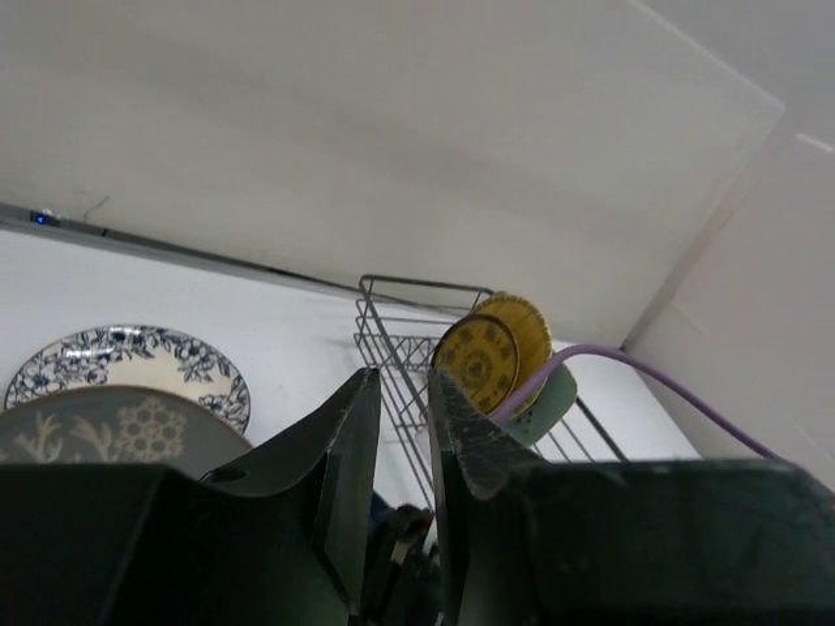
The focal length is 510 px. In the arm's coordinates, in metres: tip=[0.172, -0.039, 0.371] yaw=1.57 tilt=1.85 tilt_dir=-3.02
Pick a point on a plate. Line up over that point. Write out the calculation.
Plate: at (105, 424)
Spot straight below the gripper: below the image
Offset right in the image ≈ -0.119 m
Offset up in the image ≈ 0.098 m
Image right, in the arm's axes = (cos(yaw), sin(yaw)) = (cos(1.57), sin(1.57)) = (0.001, 1.000)
Image up, in the arm's axes = (-sin(yaw), cos(yaw)) = (-1.000, 0.001)
Move = offset right × image right + offset up × image up = -0.119 × (0.001, 1.000) + 0.098 × (-1.000, 0.001) = (-0.098, -0.119) m
Goal = tip + move = (0.172, -0.039) + (-0.098, -0.119) = (0.074, -0.158) m
Distance to move = √((-0.098)² + (-0.119)²) = 0.154 m
Lined up before moving (within 0.02 m)? 0.154 ≥ 0.02, so no
